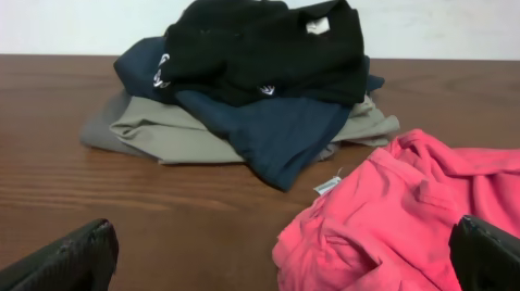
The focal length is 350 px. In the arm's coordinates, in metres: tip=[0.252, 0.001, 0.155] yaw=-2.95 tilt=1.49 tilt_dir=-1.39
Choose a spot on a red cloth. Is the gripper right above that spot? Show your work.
Red cloth: at (375, 207)
Spot straight below the gripper: below the image
Offset right in the image ~ 0.076 m
Offset up in the image ~ 0.131 m
Image right, in the arm's axes = (cos(yaw), sin(yaw)) = (cos(-2.95), sin(-2.95)) = (-0.982, -0.190)
Image up, in the arm's axes = (-sin(yaw), cos(yaw)) = (0.190, -0.982)
Move = offset right * image right + offset up * image up = 0.076 * (-0.982, -0.190) + 0.131 * (0.190, -0.982) = (-0.050, -0.143) m
Goal = tip + move = (0.252, 0.001) + (-0.050, -0.143) = (0.202, -0.142) m
Length of the move = sqrt((-0.050)**2 + (-0.143)**2) = 0.151 m
Lined up (within 0.02 m)? 0.151 >= 0.02, so no
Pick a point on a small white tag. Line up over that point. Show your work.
Small white tag: at (318, 27)
Spot straight below the gripper: below the image
Offset right in the image ~ 0.042 m
Offset up in the image ~ 0.349 m
Image right, in the arm's axes = (cos(yaw), sin(yaw)) = (cos(-2.95), sin(-2.95)) = (-0.982, -0.190)
Image up, in the arm's axes = (-sin(yaw), cos(yaw)) = (0.190, -0.982)
Move = offset right * image right + offset up * image up = 0.042 * (-0.982, -0.190) + 0.349 * (0.190, -0.982) = (0.025, -0.351) m
Goal = tip + move = (0.252, 0.001) + (0.025, -0.351) = (0.277, -0.350) m
Length of the move = sqrt(0.025**2 + (-0.351)**2) = 0.352 m
Lined up before moving (within 0.02 m)? 0.352 >= 0.02, so no
